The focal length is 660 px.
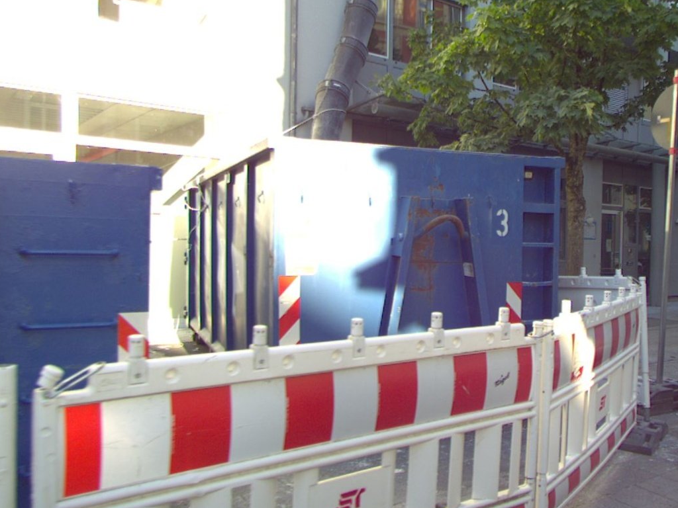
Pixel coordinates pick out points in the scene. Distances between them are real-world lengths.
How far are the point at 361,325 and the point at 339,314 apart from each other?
178 mm

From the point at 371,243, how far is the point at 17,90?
763 centimetres

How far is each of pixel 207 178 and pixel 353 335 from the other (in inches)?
136

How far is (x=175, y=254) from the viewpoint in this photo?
10587 millimetres

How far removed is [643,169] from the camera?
16.4 m

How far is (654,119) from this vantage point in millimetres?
6009

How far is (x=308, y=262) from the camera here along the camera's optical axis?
4.52 metres

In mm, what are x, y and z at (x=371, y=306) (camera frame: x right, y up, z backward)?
(236, -363, -4680)

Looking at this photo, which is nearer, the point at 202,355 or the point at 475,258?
the point at 475,258

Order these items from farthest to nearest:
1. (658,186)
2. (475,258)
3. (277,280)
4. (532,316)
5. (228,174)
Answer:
(658,186)
(228,174)
(532,316)
(475,258)
(277,280)

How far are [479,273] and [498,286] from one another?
0.34m

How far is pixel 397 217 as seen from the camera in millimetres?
4706

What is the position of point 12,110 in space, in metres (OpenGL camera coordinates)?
(-5.53, 2.36, -11.67)

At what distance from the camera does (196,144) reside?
11975 millimetres

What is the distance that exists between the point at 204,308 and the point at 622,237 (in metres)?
11.6

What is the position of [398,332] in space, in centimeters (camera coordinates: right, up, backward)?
(44, -54, -473)

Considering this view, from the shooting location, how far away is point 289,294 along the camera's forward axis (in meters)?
4.45

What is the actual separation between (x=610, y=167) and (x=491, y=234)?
1203 cm

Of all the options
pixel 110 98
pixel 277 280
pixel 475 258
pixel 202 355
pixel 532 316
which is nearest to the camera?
pixel 277 280

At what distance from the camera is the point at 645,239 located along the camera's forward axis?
18294mm

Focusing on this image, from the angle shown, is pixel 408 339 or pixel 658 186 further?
pixel 658 186

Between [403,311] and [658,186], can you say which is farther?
[658,186]

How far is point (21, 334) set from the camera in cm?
296
